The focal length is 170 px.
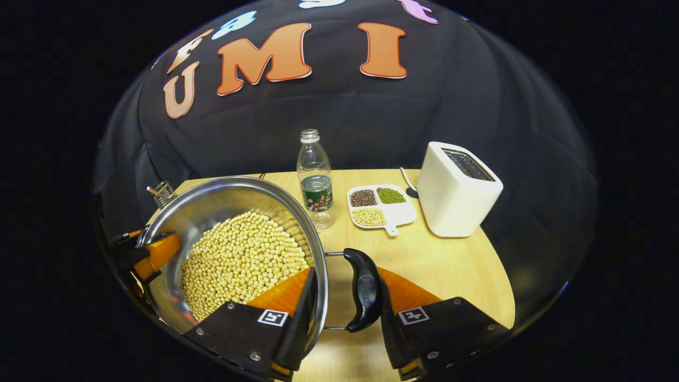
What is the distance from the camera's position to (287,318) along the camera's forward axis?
0.202ft

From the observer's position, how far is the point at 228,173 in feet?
2.301

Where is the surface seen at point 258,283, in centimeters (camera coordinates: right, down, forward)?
(-7.8, 8.6, 14.8)

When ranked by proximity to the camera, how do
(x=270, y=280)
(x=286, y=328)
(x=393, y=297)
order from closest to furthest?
(x=286, y=328), (x=393, y=297), (x=270, y=280)

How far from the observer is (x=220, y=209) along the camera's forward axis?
20.3 centimetres

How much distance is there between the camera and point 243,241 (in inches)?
7.30

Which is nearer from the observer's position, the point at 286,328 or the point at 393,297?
the point at 286,328

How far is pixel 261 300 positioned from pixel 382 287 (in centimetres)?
7.5

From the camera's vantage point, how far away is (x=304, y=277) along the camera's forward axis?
0.367 feet

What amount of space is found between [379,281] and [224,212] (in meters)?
0.215

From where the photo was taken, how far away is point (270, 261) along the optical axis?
16.7 centimetres

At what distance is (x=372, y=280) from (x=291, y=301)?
5.4cm

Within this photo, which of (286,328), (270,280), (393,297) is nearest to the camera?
(286,328)

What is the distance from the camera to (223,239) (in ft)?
0.606

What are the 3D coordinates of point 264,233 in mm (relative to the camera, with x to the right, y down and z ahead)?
(-84, 35, 194)

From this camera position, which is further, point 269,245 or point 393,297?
point 269,245

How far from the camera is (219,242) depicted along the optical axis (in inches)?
7.23

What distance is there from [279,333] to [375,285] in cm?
7.2

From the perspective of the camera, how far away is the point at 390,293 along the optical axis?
0.288 feet

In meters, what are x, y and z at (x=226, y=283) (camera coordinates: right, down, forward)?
(-0.119, 0.094, 0.146)

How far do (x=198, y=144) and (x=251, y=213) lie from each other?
2.319 ft

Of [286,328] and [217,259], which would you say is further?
[217,259]

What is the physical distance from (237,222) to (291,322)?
18.5 cm
